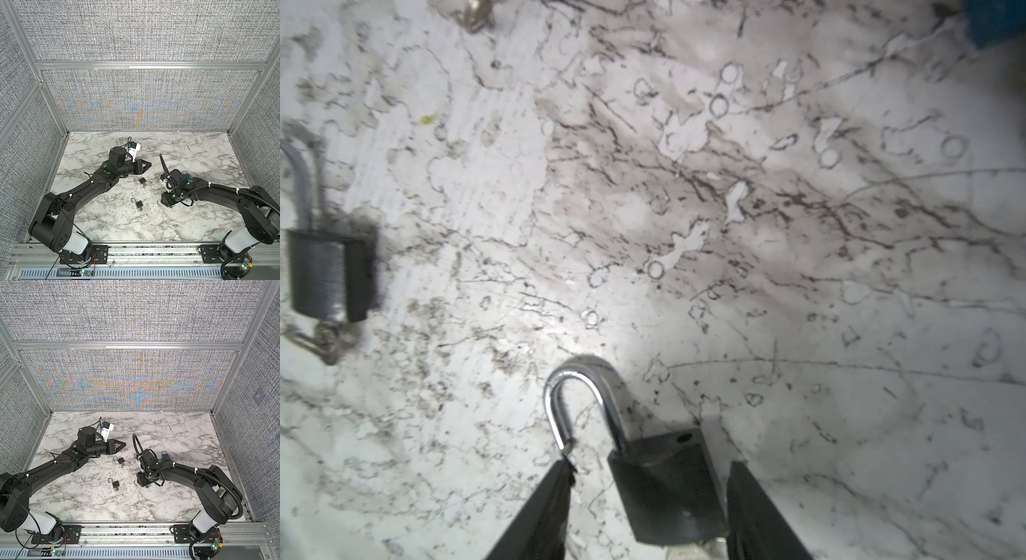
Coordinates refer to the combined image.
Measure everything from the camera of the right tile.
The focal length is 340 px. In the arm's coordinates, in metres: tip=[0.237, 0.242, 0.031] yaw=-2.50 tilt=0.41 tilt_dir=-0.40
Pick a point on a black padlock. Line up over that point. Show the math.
Black padlock: pixel (667, 485)
Where the gripper would land: (653, 467)
Gap right in the image ≈ 0.004 m
Gap up in the image ≈ -0.005 m
Image right, in the arm's axes = (cos(yaw), sin(yaw)) = (cos(-2.50), sin(-2.50)) = (-0.801, -0.598)
Image up, in the arm's axes = (-sin(yaw), cos(yaw)) = (0.598, -0.801)
Move = gap right · image right + gap up · image up = 0.004 · (-0.801, -0.598) + (-0.005) · (0.598, -0.801) = (-0.006, 0.002) m
Target = tip + move = (0.237, 0.242) + (-0.006, 0.002) = (0.231, 0.244) m
Length of the move = √((-0.006)² + 0.002²) = 0.006 m
Already lined up (within 0.02 m)? 0.006 < 0.02, so yes
